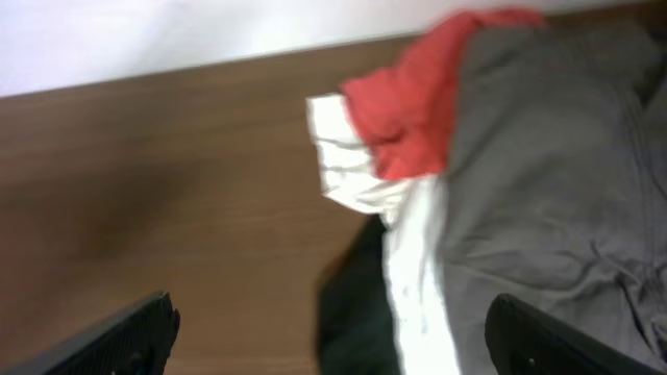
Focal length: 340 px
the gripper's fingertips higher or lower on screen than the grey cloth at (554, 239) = lower
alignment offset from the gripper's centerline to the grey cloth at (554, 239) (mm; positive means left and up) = -209, -104
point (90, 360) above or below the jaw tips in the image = below
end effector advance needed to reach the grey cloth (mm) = 195
